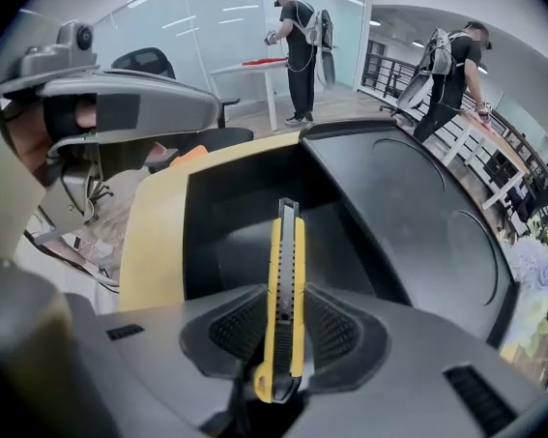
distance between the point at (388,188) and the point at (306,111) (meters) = 2.01
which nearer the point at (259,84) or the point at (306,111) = point at (306,111)
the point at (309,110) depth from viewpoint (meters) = 1.56
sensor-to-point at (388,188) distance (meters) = 0.09
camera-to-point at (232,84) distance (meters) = 2.01
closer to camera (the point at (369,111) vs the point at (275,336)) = point at (275,336)
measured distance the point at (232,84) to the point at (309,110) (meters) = 1.64
